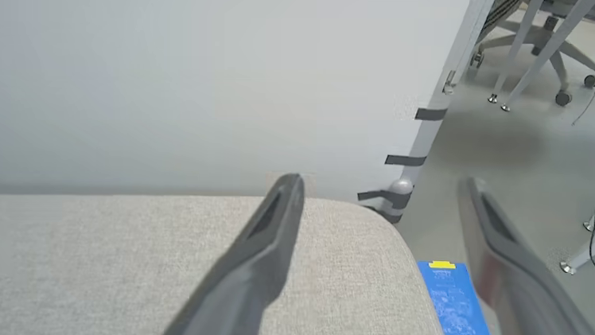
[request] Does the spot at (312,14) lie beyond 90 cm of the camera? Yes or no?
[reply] no
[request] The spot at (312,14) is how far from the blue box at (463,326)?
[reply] about 51.4 cm
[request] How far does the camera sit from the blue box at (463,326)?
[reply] about 59.2 cm
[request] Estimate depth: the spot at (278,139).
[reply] about 57.6 cm
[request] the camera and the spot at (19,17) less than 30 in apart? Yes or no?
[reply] yes
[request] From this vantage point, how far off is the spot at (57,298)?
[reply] about 31.0 cm
